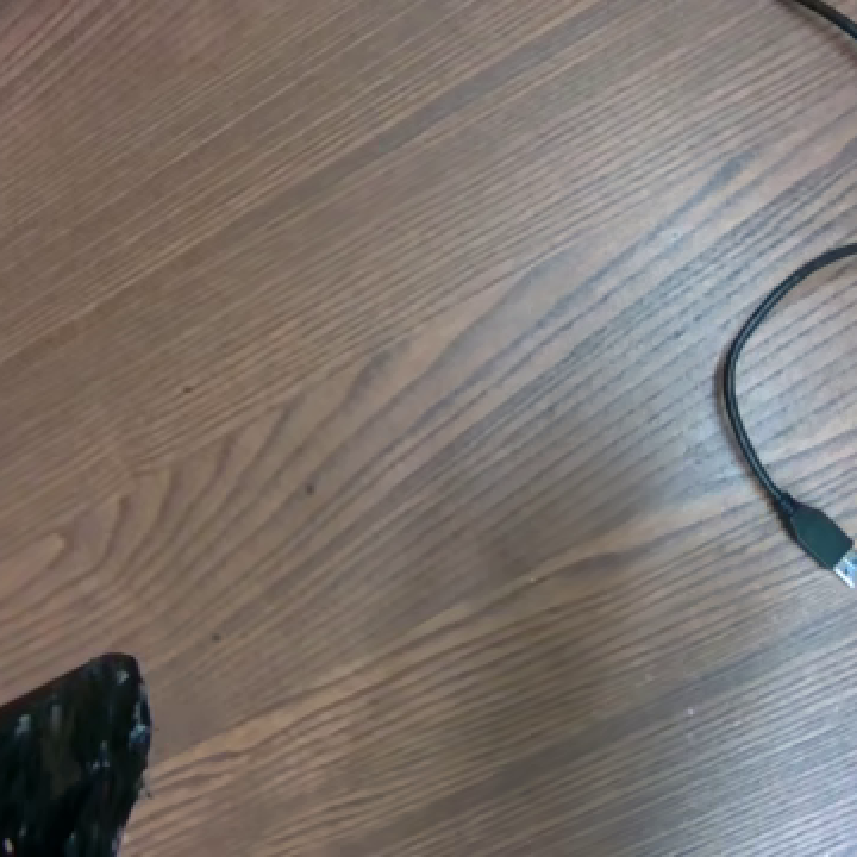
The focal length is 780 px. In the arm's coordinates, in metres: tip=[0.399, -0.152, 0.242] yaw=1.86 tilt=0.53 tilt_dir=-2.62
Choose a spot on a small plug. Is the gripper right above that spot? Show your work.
Small plug: pixel (812, 532)
Where the gripper would land: (605, 542)
Gap right in the image ≈ 0.086 m
Gap up in the image ≈ 0.007 m
Image right, in the arm's axes = (cos(yaw), sin(yaw)) = (cos(1.86), sin(1.86)) = (-0.285, 0.958)
Image up, in the arm's axes = (-sin(yaw), cos(yaw)) = (-0.958, -0.285)
Move = gap right × image right + gap up × image up = 0.086 × (-0.285, 0.958) + 0.007 × (-0.958, -0.285) = (-0.031, 0.080) m
Goal = tip + move = (0.399, -0.152) + (-0.031, 0.080) = (0.368, -0.072) m
Distance to move = √((-0.031)² + 0.080²) = 0.086 m
Lined up (within 0.02 m)? 0.086 ≥ 0.02, so no
